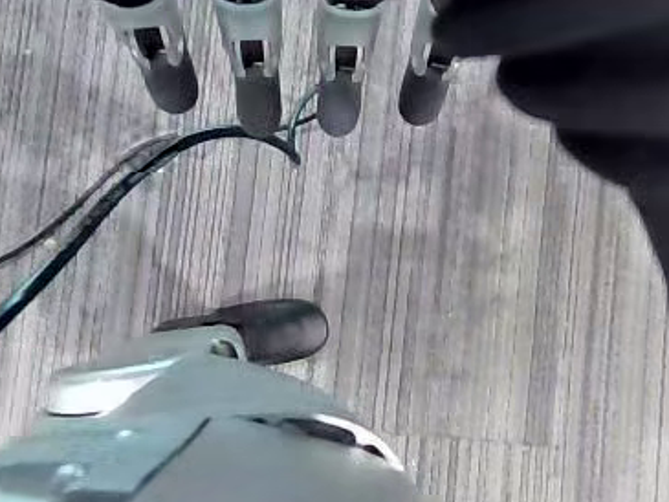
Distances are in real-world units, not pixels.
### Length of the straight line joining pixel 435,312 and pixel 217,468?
I get 503 millimeters.

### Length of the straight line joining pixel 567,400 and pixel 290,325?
I get 325 millimeters.

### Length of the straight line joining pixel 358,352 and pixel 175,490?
I get 494 millimeters.

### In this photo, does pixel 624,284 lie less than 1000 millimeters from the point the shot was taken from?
Yes.

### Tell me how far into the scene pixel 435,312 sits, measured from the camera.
637 millimeters or so.

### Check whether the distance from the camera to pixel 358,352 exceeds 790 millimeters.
No.

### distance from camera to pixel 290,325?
575 millimeters or so.

